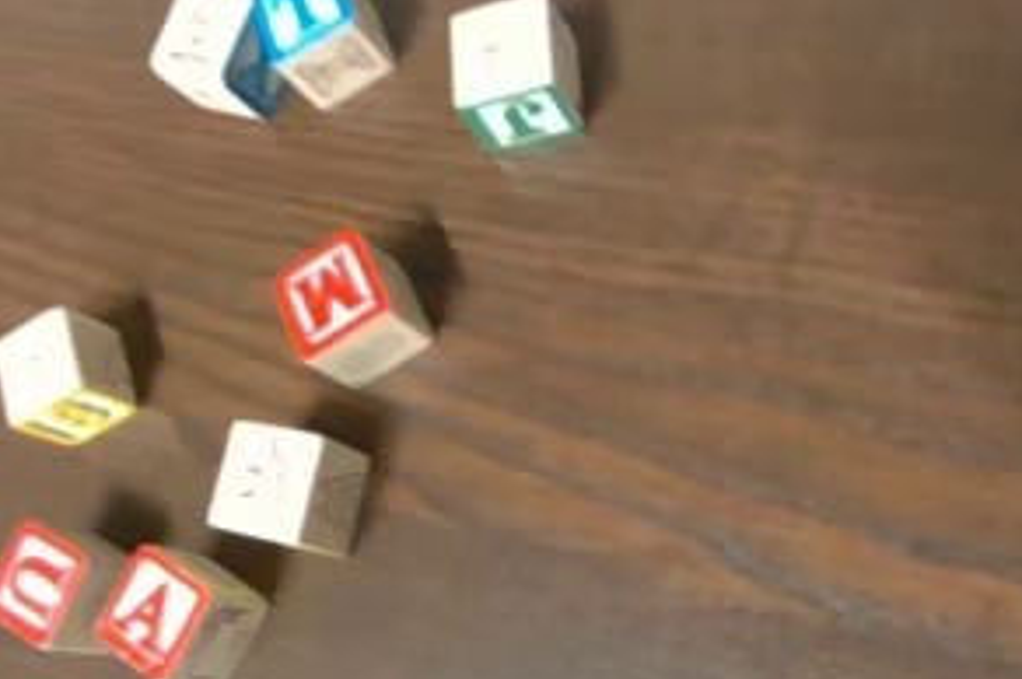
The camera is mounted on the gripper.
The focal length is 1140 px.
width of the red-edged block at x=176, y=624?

1.6 inches

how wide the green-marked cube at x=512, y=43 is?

1.4 inches

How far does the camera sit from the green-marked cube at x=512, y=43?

12.4 inches

